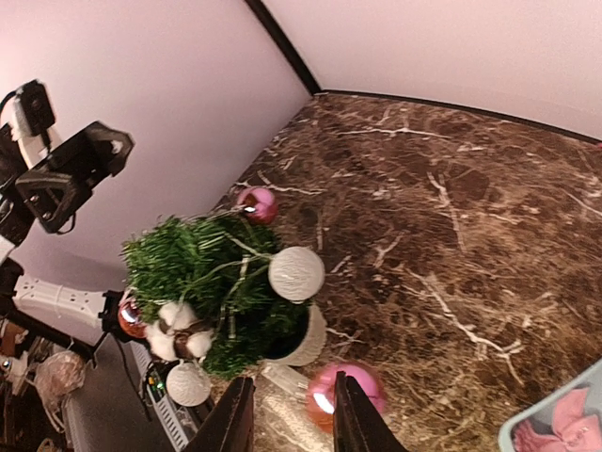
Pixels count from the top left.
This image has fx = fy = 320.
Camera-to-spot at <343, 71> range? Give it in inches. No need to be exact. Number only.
30

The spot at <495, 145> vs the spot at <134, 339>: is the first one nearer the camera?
Yes

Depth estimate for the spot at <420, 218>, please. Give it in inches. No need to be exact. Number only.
19

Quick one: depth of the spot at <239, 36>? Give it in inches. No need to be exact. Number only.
29

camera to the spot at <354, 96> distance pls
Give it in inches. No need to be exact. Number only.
30

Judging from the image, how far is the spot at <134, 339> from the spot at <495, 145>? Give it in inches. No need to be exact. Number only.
31

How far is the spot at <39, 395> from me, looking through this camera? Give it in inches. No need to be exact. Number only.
26

